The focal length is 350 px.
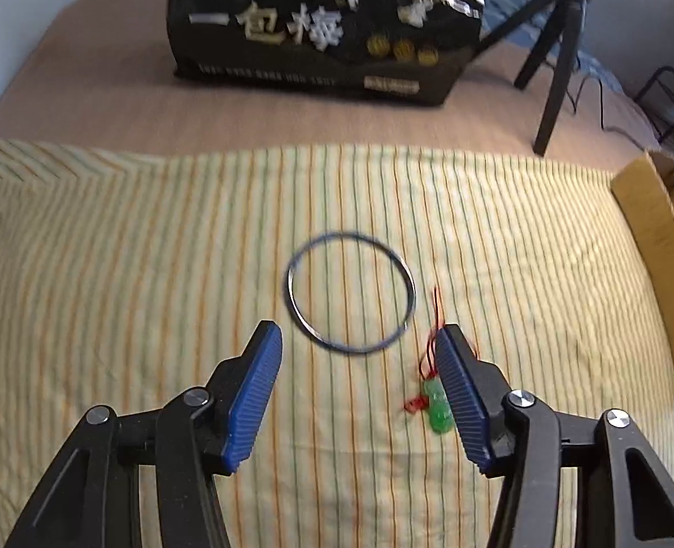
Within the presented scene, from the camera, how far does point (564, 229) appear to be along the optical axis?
0.24m

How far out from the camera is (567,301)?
0.21 metres

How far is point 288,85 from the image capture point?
242 millimetres

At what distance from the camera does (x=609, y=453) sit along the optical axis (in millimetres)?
50

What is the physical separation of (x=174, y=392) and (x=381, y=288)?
0.399ft

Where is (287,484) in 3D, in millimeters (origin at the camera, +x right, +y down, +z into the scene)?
(-24, 100, 142)

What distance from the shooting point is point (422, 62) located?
0.742 ft

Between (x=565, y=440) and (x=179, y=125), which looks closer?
(x=565, y=440)

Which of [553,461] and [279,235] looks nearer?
[553,461]

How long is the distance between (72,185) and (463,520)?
304 mm

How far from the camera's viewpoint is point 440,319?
18.9 centimetres

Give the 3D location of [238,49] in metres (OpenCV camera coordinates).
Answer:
(-0.074, -0.159, 0.207)

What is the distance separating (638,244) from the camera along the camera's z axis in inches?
9.83

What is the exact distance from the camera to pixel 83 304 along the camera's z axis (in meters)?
0.15

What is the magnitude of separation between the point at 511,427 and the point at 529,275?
0.570 feet

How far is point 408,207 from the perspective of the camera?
0.22 m

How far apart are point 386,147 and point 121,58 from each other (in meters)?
0.26

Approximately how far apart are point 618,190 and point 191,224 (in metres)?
0.39

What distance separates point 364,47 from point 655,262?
0.33 metres

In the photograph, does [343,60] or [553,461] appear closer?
[553,461]

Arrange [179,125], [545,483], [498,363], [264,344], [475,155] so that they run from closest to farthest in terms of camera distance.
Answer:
[545,483]
[264,344]
[498,363]
[179,125]
[475,155]

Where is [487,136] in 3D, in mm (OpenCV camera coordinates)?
(135, -121, 273)

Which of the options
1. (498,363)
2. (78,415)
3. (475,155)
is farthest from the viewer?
(475,155)
